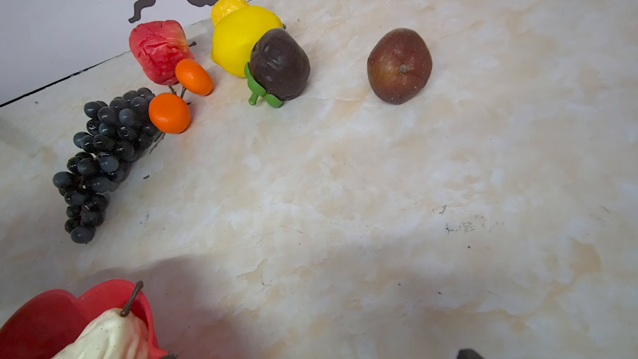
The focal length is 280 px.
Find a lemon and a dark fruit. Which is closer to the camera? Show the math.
Lemon: pixel (241, 28), depth ≈ 30.4 cm
Dark fruit: pixel (399, 60), depth ≈ 22.4 cm
Compare the depths: 22.4 < 30.4
Answer: dark fruit
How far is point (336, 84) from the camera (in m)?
0.296
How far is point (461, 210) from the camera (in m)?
0.198
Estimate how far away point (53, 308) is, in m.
0.218
